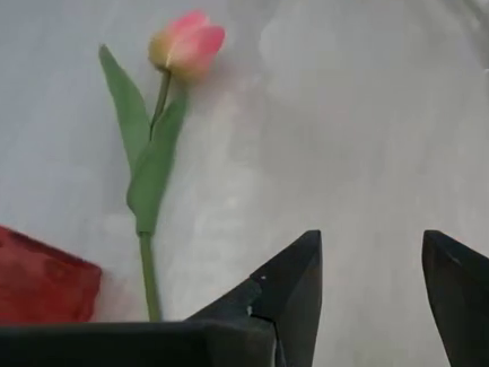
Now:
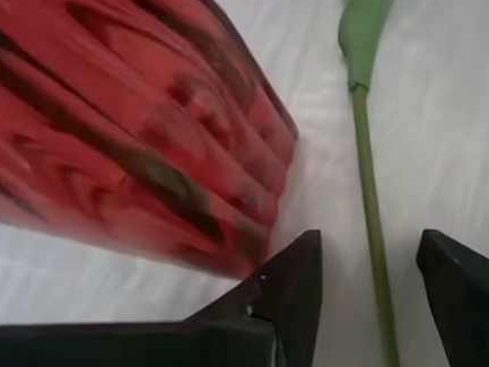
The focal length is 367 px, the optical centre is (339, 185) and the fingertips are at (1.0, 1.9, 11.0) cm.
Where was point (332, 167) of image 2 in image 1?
[129, 286]
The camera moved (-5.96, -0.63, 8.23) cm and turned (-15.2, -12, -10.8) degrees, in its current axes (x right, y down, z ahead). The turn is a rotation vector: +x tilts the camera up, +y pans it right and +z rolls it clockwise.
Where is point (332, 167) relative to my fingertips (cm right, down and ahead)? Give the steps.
Same point in image 1: (129, 286)
Lens distortion: small
Corrected for the turn = (129, 286) rotated by (15.2, 12, 10.8) degrees = (220, 153)
Disparity in x = 220 - 332 = -112 px
Pixels from centre = 220 - 339 = -119 px
Depth = (focal length * move right - pixels from centre * move ahead) / disparity = (367 * (-5.96) - (-119) * 8.23) / (-112) = (-2187.32 - (-979.37)) / (-112) = -1207.95 / (-112) = 10.8 cm
Right of the camera = (x - centre x) * depth / focal length = (332 - 339) * 10.8 / 367 = -0.2 cm
Down from the camera = (y - centre y) * depth / focal length = (167 - 185) * 10.8 / 367 = -0.5 cm
Offset = (right, down, depth) - fingertips = (-0.2, -0.5, 10.8) - (1.0, 1.9, 11.0) = (-1.2, -2.4, -0.2) cm
Between the fingers? no
